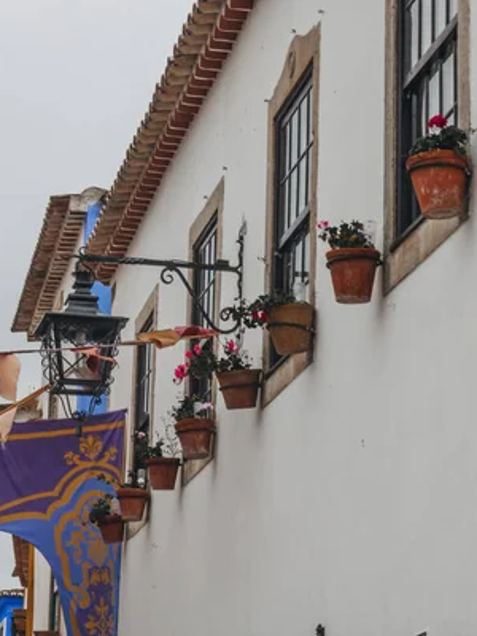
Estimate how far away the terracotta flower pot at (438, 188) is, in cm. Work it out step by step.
Opposite edges: (438, 149), (438, 220)
Physical span: about 26.2 cm
Span in the image = 220 - 149 = 71 px
Focal length: about 1870 px
Depth = focal length * physical span / span in the image = 1870 * 26.2 / 71 = 690.1 cm
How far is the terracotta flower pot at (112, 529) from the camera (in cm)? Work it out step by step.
Opposite edges: (111, 515), (111, 544)
Physical span: about 22.5 cm
Span in the image = 544 - 515 = 29 px
Depth = focal length * physical span / span in the image = 1870 * 22.5 / 29 = 1450.9 cm
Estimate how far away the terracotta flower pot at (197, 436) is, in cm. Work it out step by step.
Opposite edges: (195, 417), (195, 459)
Physical span: about 27.0 cm
Span in the image = 459 - 417 = 42 px
Depth = focal length * physical span / span in the image = 1870 * 27.0 / 42 = 1202.1 cm
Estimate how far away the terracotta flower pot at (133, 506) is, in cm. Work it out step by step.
Opposite edges: (133, 486), (133, 522)
Physical span: about 26.3 cm
Span in the image = 522 - 486 = 36 px
Depth = focal length * physical span / span in the image = 1870 * 26.3 / 36 = 1366.1 cm
